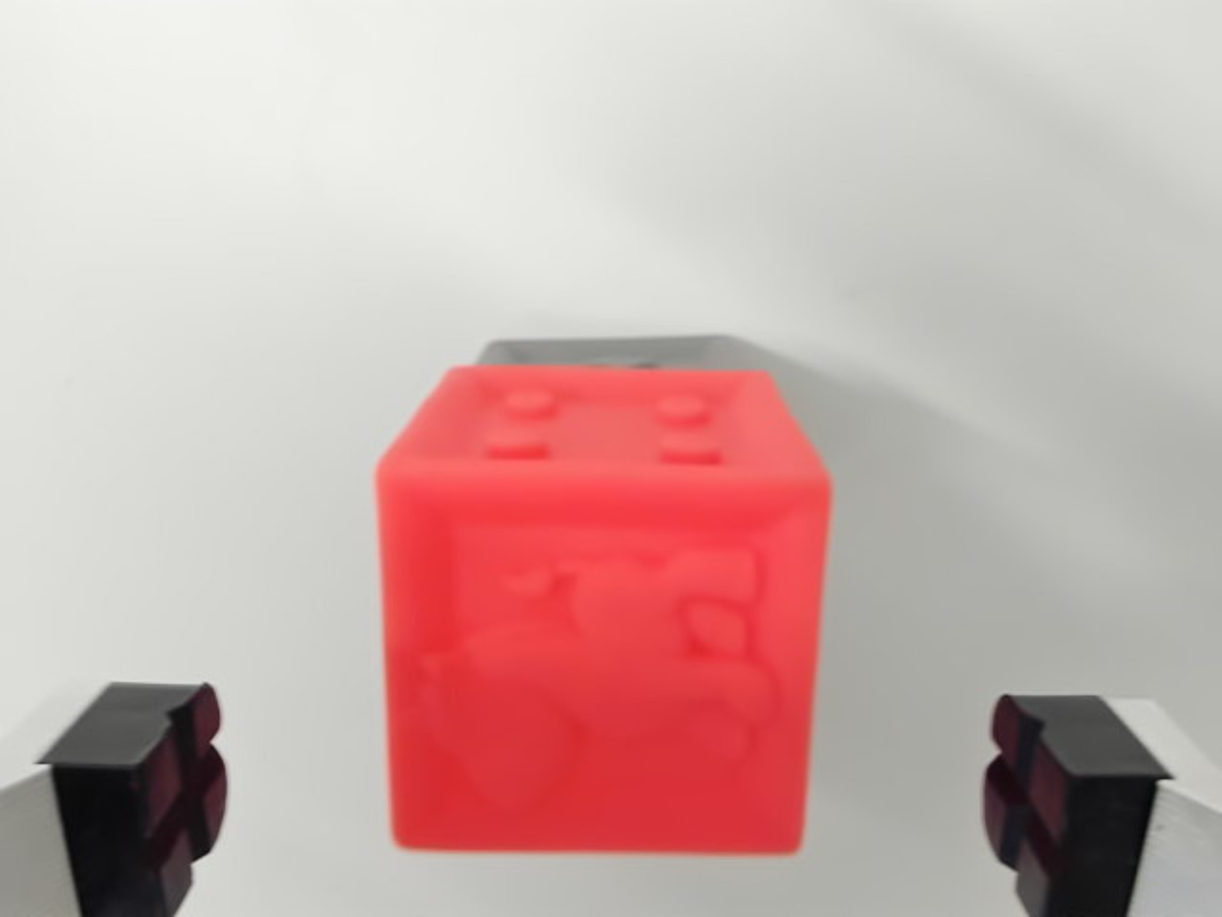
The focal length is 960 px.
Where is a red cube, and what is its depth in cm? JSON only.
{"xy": [604, 535], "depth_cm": 11.7}
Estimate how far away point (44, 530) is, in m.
0.23
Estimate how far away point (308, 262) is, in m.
0.21
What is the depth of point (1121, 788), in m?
0.09
